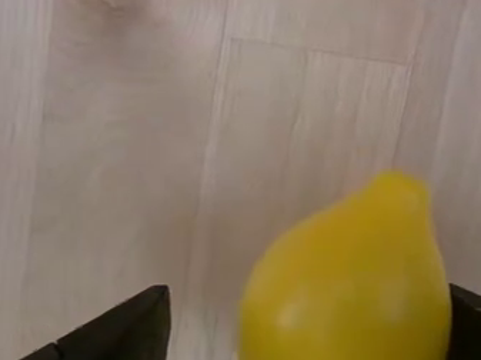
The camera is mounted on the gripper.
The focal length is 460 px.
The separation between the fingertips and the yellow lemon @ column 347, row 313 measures 2.2 cm.
